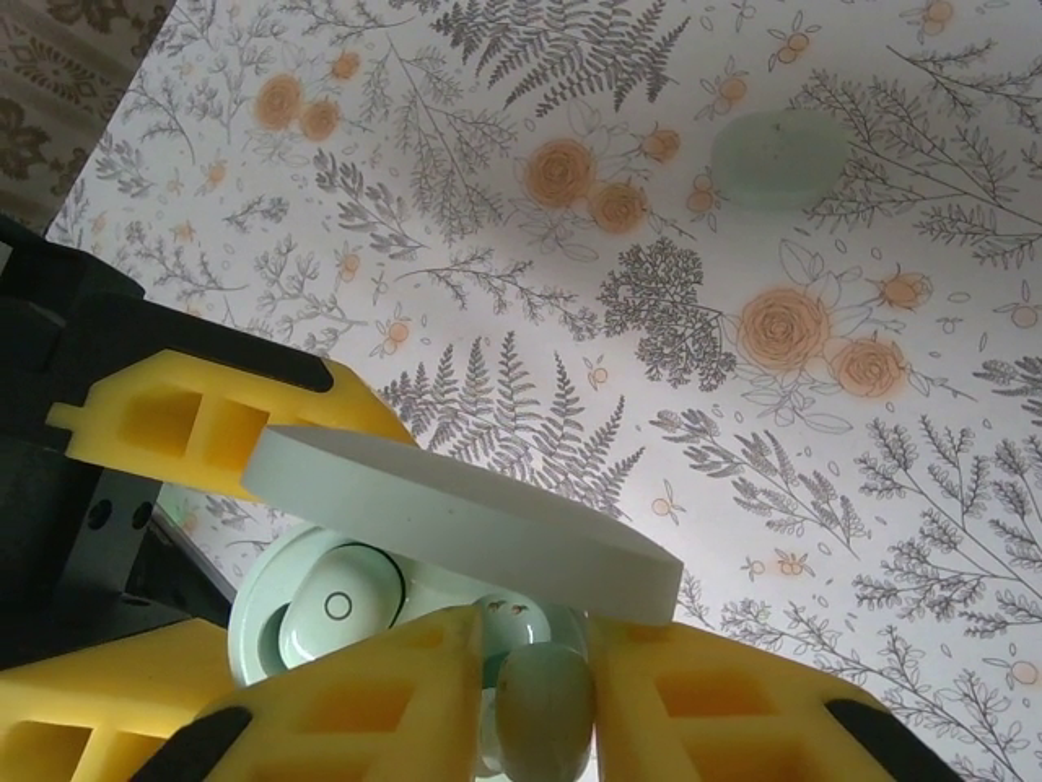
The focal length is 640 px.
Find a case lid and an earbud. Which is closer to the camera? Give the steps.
Case lid: pixel (425, 505), depth: about 7.0 cm
Earbud: pixel (349, 598), depth: about 9.3 cm
Compare the depths: 7.0 < 9.3
Closer to the camera: case lid
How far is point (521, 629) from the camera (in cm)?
9.1
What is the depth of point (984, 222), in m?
0.281
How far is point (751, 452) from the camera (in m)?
0.304
